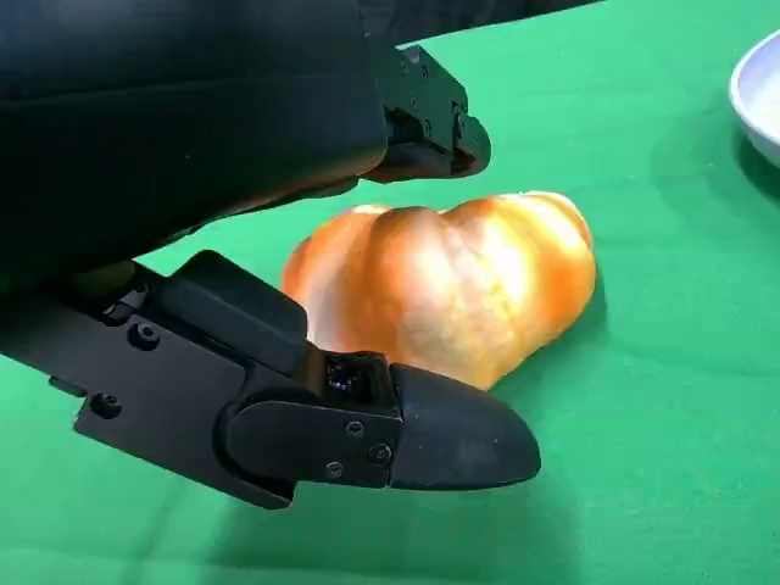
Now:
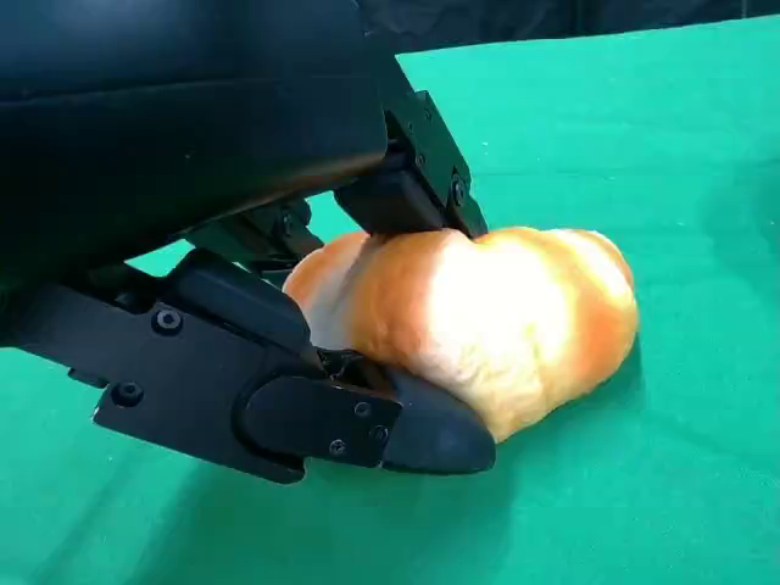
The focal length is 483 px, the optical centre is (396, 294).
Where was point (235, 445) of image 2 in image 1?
on the gripper
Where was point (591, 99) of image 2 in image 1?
[544, 75]
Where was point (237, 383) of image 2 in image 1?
moved
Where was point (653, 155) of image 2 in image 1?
[604, 119]
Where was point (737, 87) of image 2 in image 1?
[675, 47]
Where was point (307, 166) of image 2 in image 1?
on the gripper
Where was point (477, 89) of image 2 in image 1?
hidden
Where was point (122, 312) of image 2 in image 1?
on the gripper
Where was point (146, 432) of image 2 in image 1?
on the gripper
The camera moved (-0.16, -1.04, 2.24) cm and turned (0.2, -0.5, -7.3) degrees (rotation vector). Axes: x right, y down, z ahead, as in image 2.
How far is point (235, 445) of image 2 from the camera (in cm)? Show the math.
Same point in image 1: it moves with the camera, so can't triangulate
Depth ≈ 8.4 cm
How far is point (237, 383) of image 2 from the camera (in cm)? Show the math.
Same point in image 1: it moved, so can't triangulate
Depth ≈ 8.3 cm
